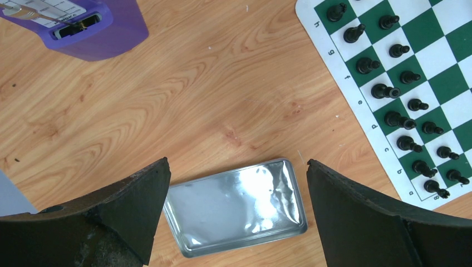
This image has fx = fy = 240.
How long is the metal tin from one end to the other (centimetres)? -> 19.6
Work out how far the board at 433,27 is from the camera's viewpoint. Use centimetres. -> 27.9
